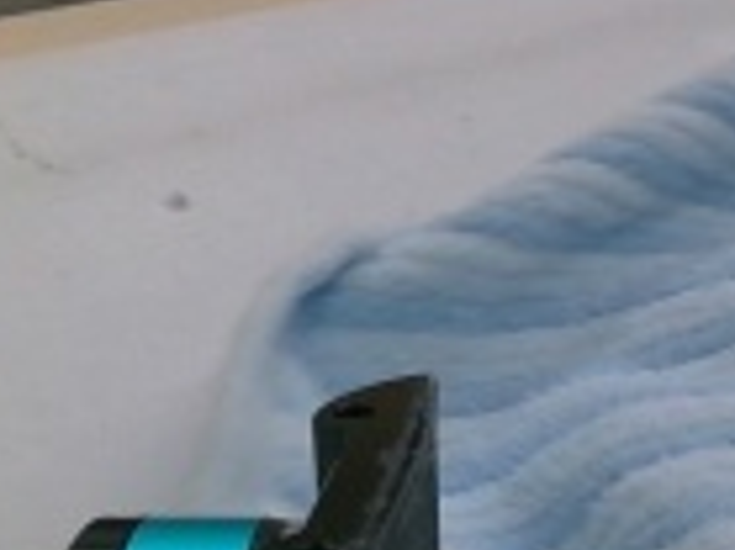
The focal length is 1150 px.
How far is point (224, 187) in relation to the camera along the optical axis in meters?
0.291

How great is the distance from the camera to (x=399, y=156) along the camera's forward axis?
306mm

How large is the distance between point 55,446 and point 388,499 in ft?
0.479

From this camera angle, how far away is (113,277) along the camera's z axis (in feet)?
0.852

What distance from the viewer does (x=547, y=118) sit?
325 millimetres

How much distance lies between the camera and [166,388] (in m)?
0.228

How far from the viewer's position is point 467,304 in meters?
0.230

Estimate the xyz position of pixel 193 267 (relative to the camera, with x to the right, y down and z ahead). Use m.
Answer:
(-0.037, -0.001, 0.263)

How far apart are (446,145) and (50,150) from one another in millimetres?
99

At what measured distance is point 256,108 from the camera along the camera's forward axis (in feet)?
1.073

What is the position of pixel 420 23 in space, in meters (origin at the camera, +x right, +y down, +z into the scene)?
(0.018, -0.079, 0.379)

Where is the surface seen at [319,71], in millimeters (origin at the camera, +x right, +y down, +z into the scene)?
(-12, -58, 347)

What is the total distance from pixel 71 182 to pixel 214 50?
0.269 ft

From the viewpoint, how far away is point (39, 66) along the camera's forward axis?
34.5cm

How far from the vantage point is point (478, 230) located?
23.3 cm
